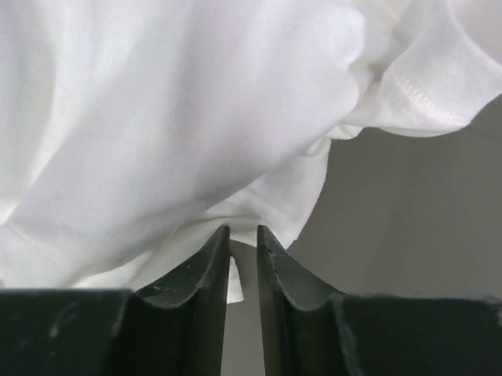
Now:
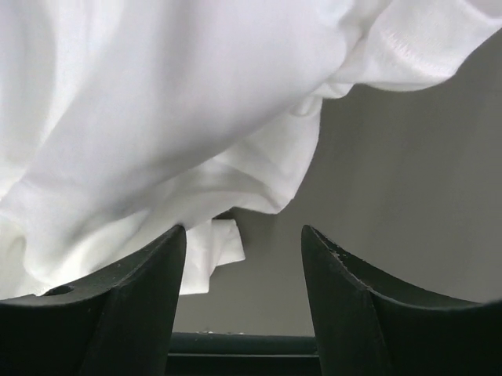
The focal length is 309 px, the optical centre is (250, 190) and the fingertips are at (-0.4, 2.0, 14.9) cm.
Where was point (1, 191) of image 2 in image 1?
out of view
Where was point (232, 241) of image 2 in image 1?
[232, 280]
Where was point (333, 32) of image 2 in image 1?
[345, 76]
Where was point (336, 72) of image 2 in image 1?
[348, 115]
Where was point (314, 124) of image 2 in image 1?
[322, 165]
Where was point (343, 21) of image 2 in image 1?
[355, 65]
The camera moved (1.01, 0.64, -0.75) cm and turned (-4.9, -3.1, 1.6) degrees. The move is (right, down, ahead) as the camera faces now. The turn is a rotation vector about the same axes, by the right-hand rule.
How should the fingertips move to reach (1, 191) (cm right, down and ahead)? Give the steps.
In image 1: out of view, so can't triangulate
Depth ~ 13.4 cm
Right of the camera ~ -11.0 cm
Down from the camera ~ 0.0 cm
From the fingertips = (right, down, depth) - fingertips = (-11.0, 0.0, 13.4) - (-0.4, 2.0, 14.9) = (-10.6, -2.0, -1.5) cm
Would the fingertips close on that exact spot? no
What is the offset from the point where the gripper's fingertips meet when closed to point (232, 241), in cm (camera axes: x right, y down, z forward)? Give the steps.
In image 1: (232, 280)
Lens distortion: small
Without the rotation = (232, 280) rotated by (4.9, 3.1, -1.6) degrees = (251, 252)
Shift in x = 251 - 232 = 19 px
Pixels from centre = 251 - 250 = 1 px
Depth = (focal length * move right - pixels from centre * move ahead) / shift = (309 * 1.01 - 1 * (-0.75)) / 19 = (312.09 - (-0.75)) / 19 = 312.84 / 19 = 16.5 cm
Right of the camera = (x - centre x) * depth / focal length = (232 - 250) * 16.5 / 309 = -1.0 cm
Down from the camera = (y - centre y) * depth / focal length = (241 - 190) * 16.5 / 309 = 2.7 cm
From the fingertips = (right, down, depth) - fingertips = (-1.0, 2.7, 16.5) - (-0.4, 2.0, 14.9) = (-0.6, 0.7, 1.6) cm
Would the fingertips close on that exact spot? maybe
